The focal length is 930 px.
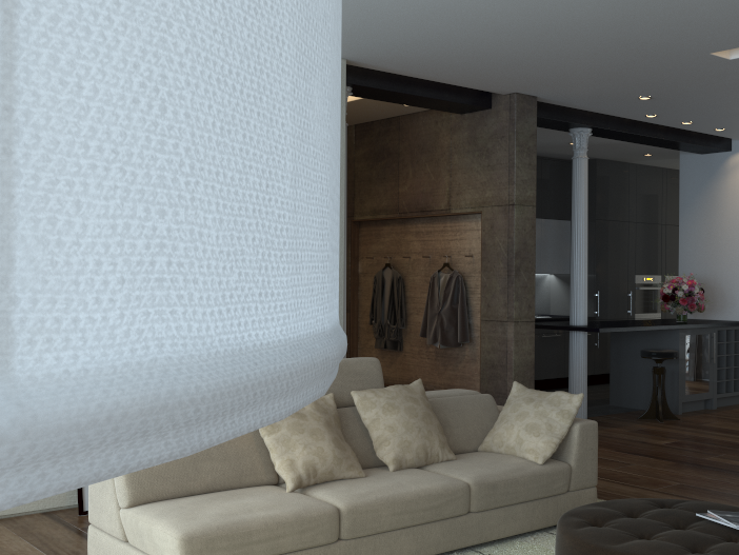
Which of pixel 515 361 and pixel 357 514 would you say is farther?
pixel 515 361

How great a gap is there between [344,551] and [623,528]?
48.6 inches

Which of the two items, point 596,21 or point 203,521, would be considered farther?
point 596,21

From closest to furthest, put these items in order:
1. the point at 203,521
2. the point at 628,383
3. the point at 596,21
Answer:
the point at 203,521, the point at 596,21, the point at 628,383

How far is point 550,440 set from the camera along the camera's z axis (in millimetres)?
5103

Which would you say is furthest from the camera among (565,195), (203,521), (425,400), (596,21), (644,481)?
(565,195)

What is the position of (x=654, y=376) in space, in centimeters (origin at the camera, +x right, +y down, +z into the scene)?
(285, 99, 917)

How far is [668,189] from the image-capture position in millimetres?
13060

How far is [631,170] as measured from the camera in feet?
41.1

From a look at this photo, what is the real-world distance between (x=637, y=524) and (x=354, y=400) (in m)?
1.68

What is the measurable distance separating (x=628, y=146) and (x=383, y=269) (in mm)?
3669

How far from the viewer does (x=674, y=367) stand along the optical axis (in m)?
9.56

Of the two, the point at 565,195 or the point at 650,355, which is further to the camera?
the point at 565,195

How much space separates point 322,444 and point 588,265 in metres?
8.29

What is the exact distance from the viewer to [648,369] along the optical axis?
9.81 m

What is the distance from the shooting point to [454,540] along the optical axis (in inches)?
181

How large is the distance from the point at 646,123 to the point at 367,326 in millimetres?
3598

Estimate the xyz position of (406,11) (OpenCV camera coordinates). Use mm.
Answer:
(226, -1602, 5611)

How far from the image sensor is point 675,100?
8.15m

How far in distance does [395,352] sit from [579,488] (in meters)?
4.38

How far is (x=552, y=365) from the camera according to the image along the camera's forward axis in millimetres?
11591

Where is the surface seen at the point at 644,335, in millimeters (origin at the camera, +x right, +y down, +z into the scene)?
(2956, 622, 9860)

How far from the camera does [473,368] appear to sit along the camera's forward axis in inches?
335
